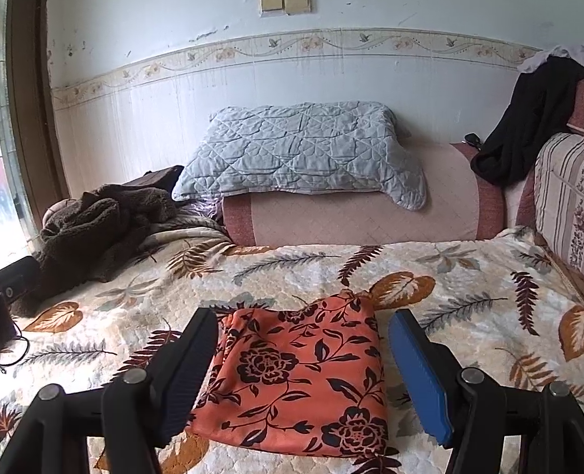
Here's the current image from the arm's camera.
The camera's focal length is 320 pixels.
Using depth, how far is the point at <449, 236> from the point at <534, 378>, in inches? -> 19.9 inches
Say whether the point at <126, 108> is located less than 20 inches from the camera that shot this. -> No
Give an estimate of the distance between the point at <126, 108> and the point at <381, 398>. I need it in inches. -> 51.2 inches
